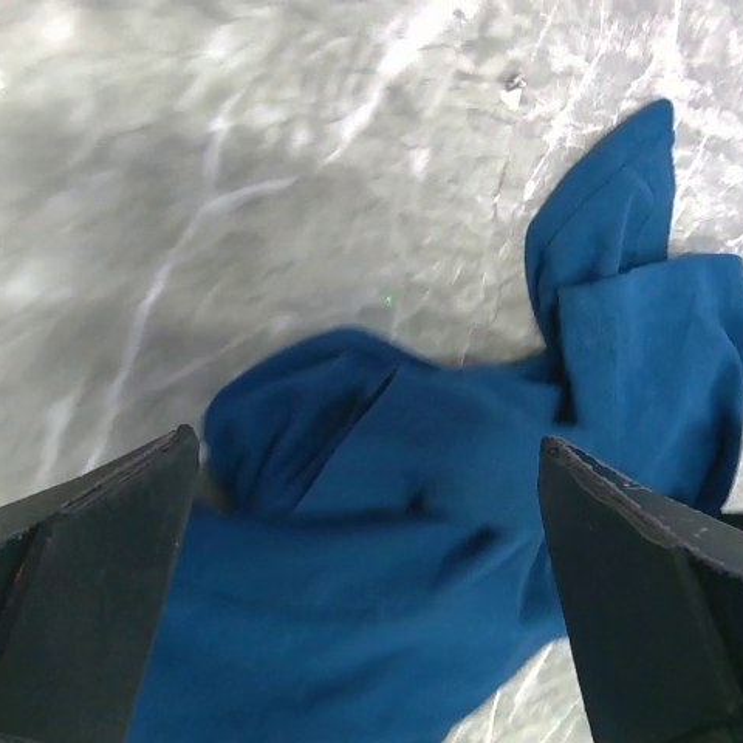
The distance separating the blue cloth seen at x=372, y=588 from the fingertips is 0.078 m.
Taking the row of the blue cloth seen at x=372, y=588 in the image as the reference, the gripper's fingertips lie above it.
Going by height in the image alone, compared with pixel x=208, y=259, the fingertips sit lower.
